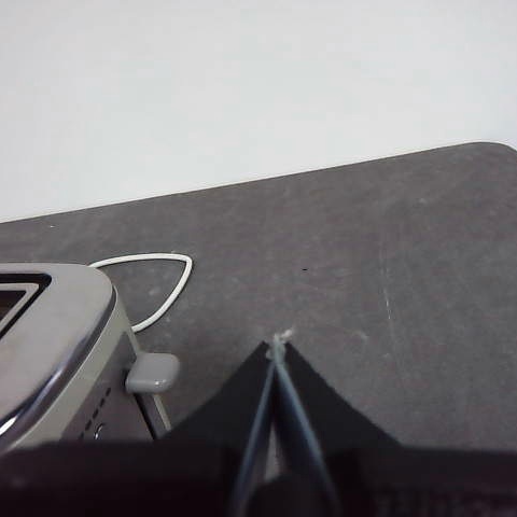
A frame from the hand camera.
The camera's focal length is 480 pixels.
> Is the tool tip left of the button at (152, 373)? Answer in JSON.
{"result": false}
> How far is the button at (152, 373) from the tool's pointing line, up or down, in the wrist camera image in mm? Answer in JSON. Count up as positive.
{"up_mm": -100}
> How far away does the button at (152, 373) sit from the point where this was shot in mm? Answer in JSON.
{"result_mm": 295}
